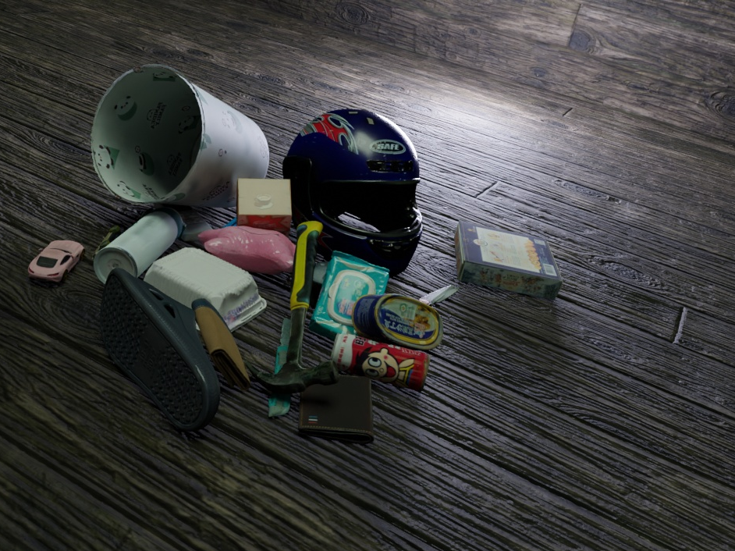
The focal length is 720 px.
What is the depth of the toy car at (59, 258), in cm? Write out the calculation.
Edges: (73, 241), (39, 279)
Physical size across the line of sight: about 7.9 cm
Size in pixels = sqrt((73 - 39)^2 + (279 - 241)^2) = 51 px
Distance = focal length * physical size / size in pixels = 720 * 7.9 / 51 = 111.5 cm
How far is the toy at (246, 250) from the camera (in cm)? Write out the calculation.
Edges: (198, 240), (294, 255)
Physical size across the line of sight: about 16.1 cm
Size in pixels = sqrt((294 - 198)^2 + (255 - 240)^2) = 97 px
Distance = focal length * physical size / size in pixels = 720 * 16.1 / 97 = 119.5 cm
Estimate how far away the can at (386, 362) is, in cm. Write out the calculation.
Edges: (332, 350), (427, 373)
Physical size across the line of sight: about 13.5 cm
Size in pixels = sqrt((427 - 332)^2 + (373 - 350)^2) = 98 px
Distance = focal length * physical size / size in pixels = 720 * 13.5 / 98 = 99.2 cm
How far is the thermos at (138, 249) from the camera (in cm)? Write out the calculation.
Edges: (98, 279), (180, 216)
Physical size across the line of sight: about 16.6 cm
Size in pixels = sqrt((180 - 98)^2 + (279 - 216)^2) = 103 px
Distance = focal length * physical size / size in pixels = 720 * 16.6 / 103 = 116.0 cm
